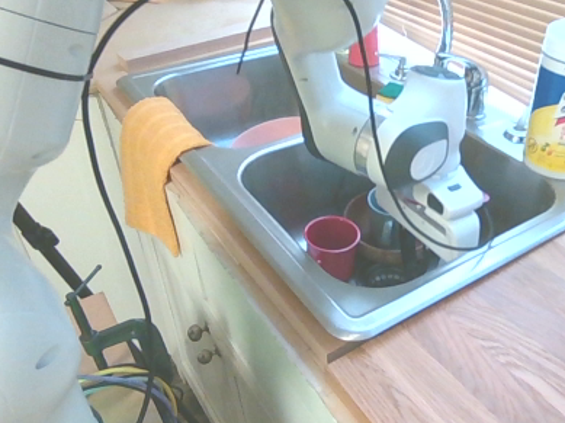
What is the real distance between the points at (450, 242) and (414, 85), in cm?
21.6
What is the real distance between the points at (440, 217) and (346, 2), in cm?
35.7
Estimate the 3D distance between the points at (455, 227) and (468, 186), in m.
0.059
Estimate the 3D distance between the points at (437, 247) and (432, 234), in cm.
2.0
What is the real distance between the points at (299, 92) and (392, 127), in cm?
11.6
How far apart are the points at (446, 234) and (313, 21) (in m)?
0.378
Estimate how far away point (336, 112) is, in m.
0.693
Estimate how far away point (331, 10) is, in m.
0.479
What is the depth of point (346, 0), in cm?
47.4
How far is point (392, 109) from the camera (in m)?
0.670
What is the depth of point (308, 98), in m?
0.670
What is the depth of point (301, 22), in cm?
50.1
